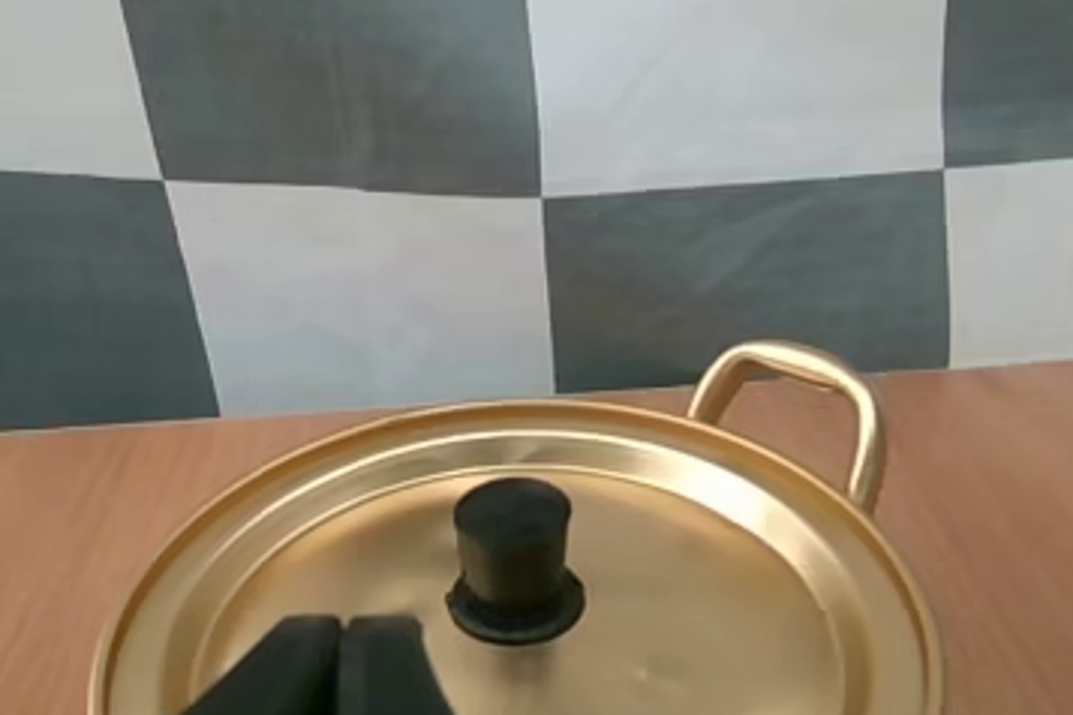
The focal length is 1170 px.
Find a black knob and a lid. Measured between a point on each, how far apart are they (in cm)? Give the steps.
Black knob: at (518, 593), depth ≈ 23.2 cm
Lid: at (698, 671), depth ≈ 23.1 cm
Offset in the image plane ≈ 3.9 cm
Depth offset = 23.2 − 23.1 = 0.1 cm
Distance = √(offset in the image plane² + depth offset²) = √(3.9² + 0.1²) = 3.9 cm
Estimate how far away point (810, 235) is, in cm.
45.2
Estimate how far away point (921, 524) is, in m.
0.374
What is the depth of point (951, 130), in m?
0.443
